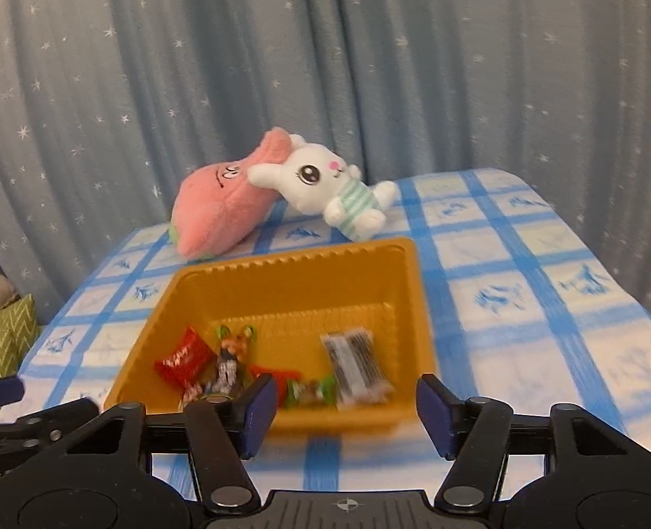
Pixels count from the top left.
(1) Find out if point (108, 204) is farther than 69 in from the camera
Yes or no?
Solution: no
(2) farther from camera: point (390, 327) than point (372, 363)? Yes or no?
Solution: yes
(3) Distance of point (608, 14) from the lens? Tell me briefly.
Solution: The camera is 21.8 in from point (608, 14).
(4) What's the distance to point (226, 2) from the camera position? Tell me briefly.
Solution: Approximately 25.7 in.
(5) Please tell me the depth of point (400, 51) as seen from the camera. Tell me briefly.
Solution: 23.5 in.
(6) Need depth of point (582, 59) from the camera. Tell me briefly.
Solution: Roughly 22.5 in.
